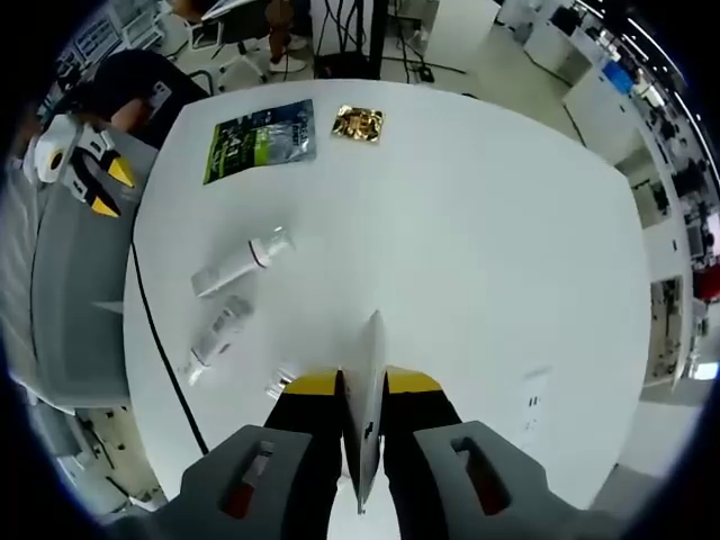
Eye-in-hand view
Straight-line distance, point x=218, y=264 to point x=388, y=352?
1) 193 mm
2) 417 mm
1
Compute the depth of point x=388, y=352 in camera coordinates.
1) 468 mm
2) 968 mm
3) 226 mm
3
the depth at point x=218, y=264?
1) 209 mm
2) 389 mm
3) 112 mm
1
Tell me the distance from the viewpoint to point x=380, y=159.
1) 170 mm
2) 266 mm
2
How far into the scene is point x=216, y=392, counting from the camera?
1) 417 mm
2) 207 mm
2
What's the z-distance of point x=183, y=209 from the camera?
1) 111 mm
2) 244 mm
2
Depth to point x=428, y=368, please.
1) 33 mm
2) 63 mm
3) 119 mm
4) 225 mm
4
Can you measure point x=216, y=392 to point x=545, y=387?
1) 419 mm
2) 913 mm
1
